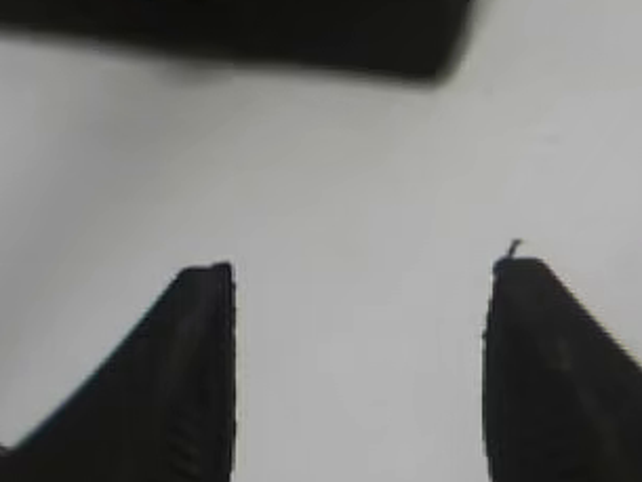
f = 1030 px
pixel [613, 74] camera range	16.5 in
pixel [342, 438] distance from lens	13.7 in
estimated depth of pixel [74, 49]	18.0 in
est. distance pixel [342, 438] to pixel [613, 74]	7.4 in
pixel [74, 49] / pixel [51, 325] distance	5.4 in
